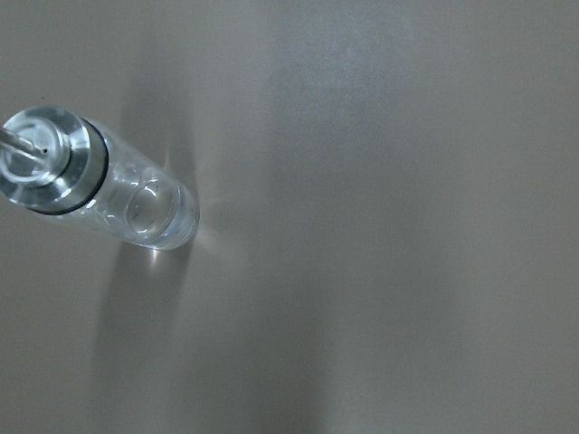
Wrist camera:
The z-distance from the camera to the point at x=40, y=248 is 363 mm.
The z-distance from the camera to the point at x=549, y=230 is 340 mm.
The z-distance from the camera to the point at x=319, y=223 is 352 mm.
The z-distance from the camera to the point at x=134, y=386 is 340 mm.
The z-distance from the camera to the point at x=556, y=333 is 328 mm.
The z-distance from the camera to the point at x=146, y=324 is 347 mm.
